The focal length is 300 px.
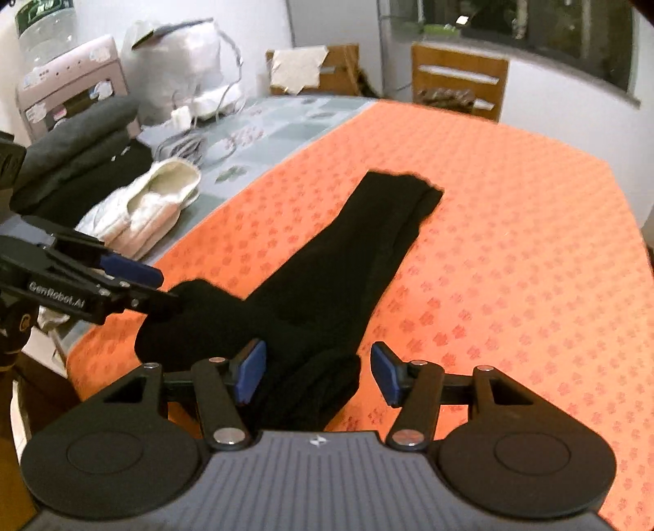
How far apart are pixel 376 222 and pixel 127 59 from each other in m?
0.87

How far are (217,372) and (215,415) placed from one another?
0.078ft

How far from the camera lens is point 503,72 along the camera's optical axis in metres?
0.83

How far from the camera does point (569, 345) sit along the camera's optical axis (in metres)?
0.19

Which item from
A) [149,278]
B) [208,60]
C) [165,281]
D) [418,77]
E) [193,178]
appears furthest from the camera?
[418,77]

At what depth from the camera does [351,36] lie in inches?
42.94

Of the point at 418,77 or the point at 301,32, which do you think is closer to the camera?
the point at 418,77

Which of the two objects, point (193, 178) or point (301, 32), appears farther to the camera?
point (301, 32)

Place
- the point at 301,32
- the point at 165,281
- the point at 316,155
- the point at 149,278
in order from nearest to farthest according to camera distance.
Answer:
the point at 149,278, the point at 165,281, the point at 316,155, the point at 301,32

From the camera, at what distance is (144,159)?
36.8 centimetres

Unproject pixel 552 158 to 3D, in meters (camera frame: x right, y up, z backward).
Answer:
(0.443, 0.223, -0.422)

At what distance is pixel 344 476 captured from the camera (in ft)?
0.15

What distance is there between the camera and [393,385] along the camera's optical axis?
93 mm

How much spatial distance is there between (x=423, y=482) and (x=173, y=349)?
171mm

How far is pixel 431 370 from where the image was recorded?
8.8 centimetres

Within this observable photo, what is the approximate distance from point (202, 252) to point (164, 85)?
632mm

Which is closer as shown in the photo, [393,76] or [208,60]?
[208,60]

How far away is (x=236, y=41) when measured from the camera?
974 mm

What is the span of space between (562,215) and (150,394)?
0.45m

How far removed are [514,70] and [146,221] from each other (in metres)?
1.95

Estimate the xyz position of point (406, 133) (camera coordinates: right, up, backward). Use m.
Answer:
(0.155, 0.255, -0.491)

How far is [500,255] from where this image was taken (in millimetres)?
272

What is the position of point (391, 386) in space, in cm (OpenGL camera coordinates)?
(2.3, -3.7, -9.4)
